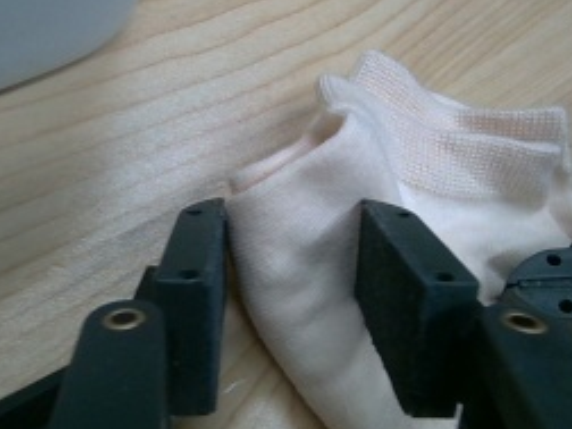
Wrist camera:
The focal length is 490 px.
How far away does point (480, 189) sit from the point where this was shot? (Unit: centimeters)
about 13.6 cm
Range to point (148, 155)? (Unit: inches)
about 4.6 in
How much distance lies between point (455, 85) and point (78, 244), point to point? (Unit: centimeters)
about 14.6 cm
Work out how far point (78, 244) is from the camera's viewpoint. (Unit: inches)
about 3.9 in
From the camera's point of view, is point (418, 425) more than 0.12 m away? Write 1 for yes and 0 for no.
0
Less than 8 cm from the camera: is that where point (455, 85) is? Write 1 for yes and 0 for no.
0
